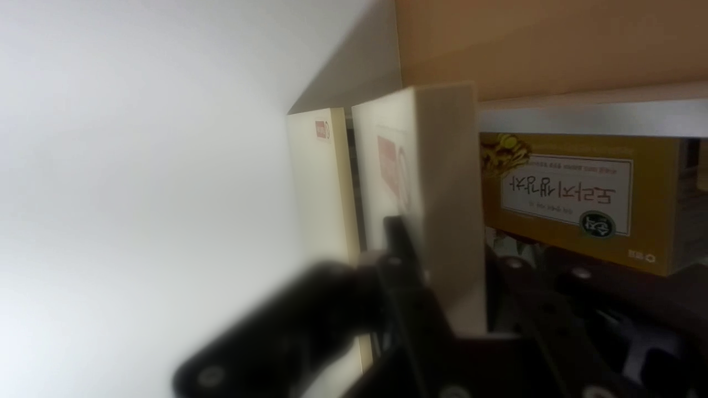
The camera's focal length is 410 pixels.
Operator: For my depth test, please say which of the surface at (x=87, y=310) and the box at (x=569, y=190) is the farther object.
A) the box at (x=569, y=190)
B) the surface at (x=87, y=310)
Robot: B) the surface at (x=87, y=310)
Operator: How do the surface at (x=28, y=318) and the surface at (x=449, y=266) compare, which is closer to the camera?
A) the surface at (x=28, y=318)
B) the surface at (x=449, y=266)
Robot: B) the surface at (x=449, y=266)
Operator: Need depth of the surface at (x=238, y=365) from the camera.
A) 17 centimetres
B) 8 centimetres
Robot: B) 8 centimetres
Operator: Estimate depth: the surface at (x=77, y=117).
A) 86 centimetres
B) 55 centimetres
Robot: A) 86 centimetres
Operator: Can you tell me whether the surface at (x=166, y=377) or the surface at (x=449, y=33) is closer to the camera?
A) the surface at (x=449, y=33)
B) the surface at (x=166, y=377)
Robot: A) the surface at (x=449, y=33)
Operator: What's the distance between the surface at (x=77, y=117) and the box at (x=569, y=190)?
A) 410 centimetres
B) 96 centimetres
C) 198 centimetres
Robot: B) 96 centimetres
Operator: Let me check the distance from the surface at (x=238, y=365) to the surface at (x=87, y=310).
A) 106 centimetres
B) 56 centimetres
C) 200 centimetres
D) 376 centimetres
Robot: A) 106 centimetres
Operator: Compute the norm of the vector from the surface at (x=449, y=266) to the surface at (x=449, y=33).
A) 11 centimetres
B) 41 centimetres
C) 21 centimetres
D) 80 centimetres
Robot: D) 80 centimetres
